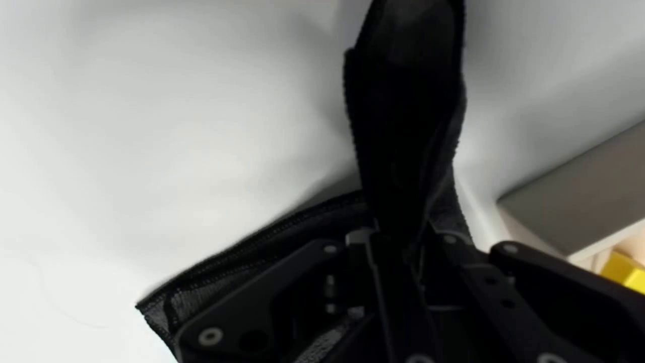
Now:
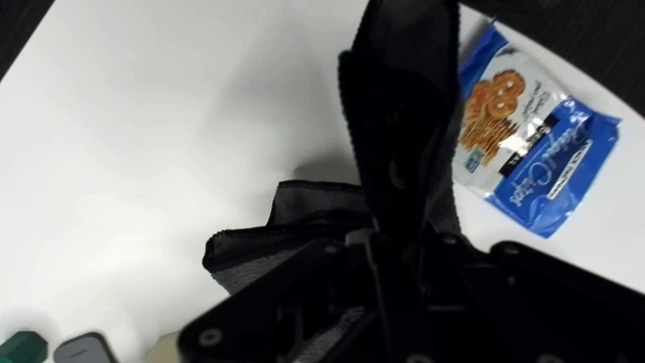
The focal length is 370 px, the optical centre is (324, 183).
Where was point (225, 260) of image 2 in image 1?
moved
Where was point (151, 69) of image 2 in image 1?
out of view
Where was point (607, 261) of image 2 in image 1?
out of view
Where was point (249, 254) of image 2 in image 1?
moved
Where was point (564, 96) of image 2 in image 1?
out of view
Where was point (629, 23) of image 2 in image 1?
out of view
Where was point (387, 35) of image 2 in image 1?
moved
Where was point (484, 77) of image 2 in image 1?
out of view
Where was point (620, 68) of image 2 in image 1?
out of view
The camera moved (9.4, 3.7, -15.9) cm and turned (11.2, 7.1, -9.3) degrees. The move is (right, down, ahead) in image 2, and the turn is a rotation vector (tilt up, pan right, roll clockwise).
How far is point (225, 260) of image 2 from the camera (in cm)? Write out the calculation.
In image 1: it moved, so can't triangulate
Depth by eye ≈ 19.0 cm
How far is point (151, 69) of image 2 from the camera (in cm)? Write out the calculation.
In image 1: out of view, so can't triangulate
Depth by eye ≈ 33.5 cm
